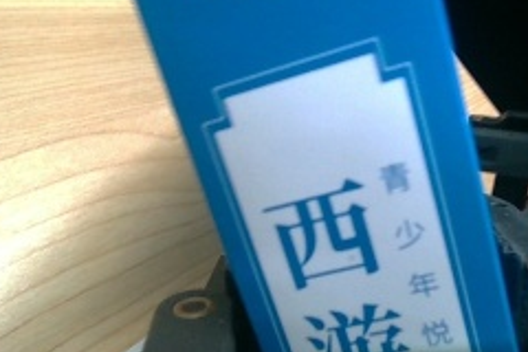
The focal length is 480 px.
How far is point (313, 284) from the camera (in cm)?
6.6
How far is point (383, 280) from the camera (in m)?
0.064
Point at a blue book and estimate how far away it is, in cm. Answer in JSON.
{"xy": [298, 25], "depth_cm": 5.5}
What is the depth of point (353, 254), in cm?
6.4
